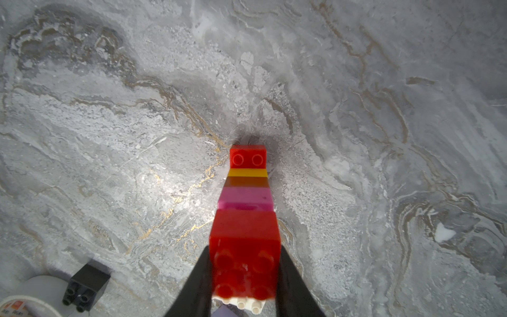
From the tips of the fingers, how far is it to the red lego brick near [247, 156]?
~2.7 in
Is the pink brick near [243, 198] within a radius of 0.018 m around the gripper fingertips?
No
